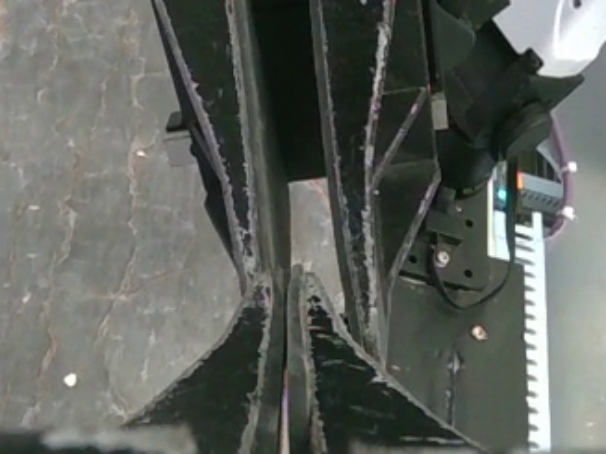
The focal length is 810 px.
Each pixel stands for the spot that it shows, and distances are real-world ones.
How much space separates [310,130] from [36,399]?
299mm

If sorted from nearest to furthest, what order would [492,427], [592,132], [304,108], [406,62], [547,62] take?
[406,62]
[304,108]
[547,62]
[492,427]
[592,132]

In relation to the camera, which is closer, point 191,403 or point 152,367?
point 191,403

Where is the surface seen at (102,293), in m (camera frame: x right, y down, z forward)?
(-0.118, 0.039, 0.476)

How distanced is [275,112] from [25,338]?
1.004ft

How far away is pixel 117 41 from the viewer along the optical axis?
56.9 cm

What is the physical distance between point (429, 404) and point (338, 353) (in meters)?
0.412

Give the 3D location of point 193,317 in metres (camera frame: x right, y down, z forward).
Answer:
(-0.066, 0.054, 0.485)

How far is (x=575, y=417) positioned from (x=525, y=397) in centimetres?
3.8

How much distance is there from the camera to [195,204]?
1.714 ft

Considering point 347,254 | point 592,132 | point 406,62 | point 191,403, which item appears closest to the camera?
point 191,403

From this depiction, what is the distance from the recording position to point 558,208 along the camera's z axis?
1.943ft

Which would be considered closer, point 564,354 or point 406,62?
point 406,62

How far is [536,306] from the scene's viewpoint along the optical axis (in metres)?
0.554

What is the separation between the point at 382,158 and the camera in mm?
175

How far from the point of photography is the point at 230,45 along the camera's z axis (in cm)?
16.7

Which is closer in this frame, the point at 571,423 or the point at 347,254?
the point at 347,254

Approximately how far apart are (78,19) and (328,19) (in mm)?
448

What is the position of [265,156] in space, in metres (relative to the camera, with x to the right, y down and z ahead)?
(-0.008, -0.015, 0.167)

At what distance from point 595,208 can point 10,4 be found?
459 millimetres

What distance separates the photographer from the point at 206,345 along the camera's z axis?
0.479 meters

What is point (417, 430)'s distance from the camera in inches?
3.03

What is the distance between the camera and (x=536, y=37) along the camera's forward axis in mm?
438
